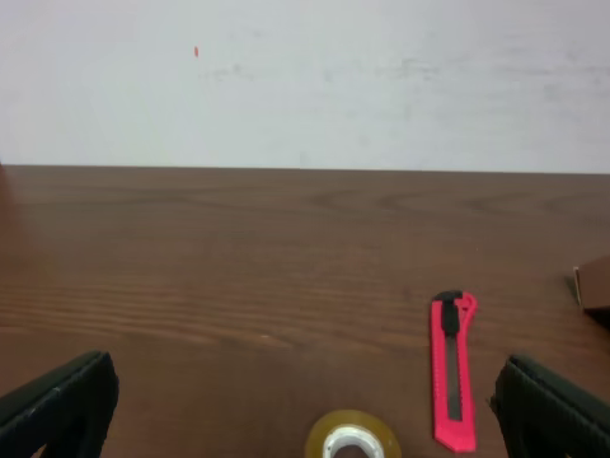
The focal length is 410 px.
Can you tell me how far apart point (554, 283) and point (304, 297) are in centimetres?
23.2

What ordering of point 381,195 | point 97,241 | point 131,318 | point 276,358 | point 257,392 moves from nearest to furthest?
point 257,392
point 276,358
point 131,318
point 97,241
point 381,195

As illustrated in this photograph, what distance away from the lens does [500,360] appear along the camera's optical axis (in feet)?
1.006

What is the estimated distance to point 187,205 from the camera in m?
0.530

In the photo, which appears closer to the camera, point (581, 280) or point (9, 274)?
point (581, 280)

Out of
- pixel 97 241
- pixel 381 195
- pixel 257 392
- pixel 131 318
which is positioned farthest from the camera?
pixel 381 195

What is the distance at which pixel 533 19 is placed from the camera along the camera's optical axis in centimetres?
47.5

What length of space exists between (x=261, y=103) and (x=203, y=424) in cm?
41.1

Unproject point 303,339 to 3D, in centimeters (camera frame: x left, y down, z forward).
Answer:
(0.2, 8.8, 33.1)

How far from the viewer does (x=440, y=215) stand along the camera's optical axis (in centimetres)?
49.0

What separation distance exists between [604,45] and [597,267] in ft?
1.017

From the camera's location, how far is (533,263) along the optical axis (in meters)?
0.406

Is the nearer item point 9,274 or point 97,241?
point 9,274

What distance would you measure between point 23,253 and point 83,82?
254 mm

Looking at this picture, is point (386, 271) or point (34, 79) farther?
point (34, 79)

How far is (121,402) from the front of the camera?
282 millimetres

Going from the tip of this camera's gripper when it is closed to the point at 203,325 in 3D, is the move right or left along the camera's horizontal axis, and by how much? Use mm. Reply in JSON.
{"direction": "left", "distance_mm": 83}

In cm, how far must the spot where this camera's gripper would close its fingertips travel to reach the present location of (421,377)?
22.9

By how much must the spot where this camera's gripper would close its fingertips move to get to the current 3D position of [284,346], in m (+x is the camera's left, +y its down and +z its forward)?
(0.015, 0.058, 0.228)

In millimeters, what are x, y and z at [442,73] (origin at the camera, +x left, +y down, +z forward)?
(-172, -195, 515)

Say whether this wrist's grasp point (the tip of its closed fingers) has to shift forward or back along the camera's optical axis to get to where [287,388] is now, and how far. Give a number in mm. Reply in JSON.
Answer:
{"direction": "forward", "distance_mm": 195}

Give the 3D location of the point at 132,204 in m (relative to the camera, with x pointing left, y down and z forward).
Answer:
(0.225, -0.032, 0.537)

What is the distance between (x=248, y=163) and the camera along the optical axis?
604 millimetres

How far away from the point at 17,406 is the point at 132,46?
1.825ft

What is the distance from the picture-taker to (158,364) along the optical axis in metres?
0.311

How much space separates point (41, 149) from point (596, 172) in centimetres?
81.1

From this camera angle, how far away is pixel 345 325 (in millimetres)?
342
